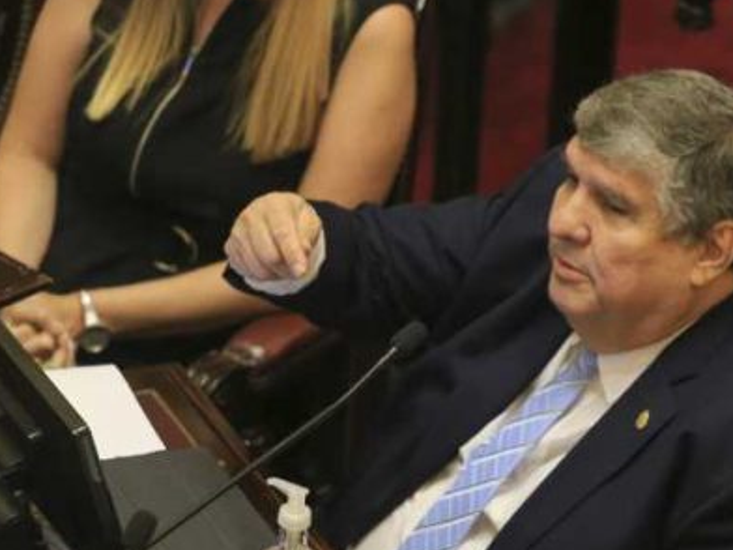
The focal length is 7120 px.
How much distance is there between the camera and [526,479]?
7713mm

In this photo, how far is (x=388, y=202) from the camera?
8793 mm

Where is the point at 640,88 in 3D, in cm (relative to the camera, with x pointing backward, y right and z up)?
(-750, 29, 20)

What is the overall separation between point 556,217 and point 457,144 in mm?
3257

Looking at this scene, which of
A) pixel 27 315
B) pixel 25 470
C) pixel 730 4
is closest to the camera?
pixel 25 470

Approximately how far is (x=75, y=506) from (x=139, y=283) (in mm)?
2078

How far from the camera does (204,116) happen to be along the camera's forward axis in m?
8.84

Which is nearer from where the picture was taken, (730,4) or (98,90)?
(98,90)

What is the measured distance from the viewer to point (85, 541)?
684cm

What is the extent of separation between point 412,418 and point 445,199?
2834mm

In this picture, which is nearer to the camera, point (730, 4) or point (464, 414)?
point (464, 414)

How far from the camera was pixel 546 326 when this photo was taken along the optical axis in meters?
7.87

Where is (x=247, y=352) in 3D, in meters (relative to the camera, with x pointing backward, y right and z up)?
(-8.40, -0.14, -0.09)

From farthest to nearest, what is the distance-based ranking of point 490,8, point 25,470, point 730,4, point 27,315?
point 730,4 → point 490,8 → point 27,315 → point 25,470

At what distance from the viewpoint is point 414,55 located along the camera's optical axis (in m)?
8.74

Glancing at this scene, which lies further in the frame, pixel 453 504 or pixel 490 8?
pixel 490 8

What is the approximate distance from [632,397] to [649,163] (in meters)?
0.26

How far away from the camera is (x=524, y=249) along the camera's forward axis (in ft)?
26.1

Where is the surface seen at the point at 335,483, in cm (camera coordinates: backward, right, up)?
(-933, -4, -27)

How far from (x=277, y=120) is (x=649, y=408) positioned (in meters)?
1.38

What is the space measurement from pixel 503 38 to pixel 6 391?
5650mm

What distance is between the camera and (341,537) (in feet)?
26.3

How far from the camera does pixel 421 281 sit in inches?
319
